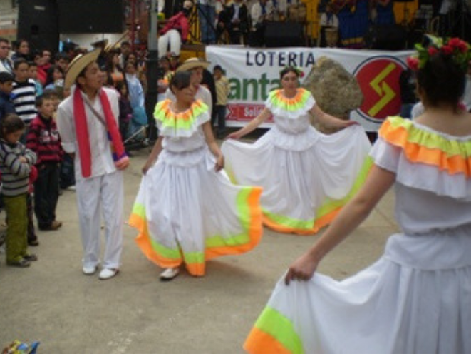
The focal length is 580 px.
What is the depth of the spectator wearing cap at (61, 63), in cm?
1045.3
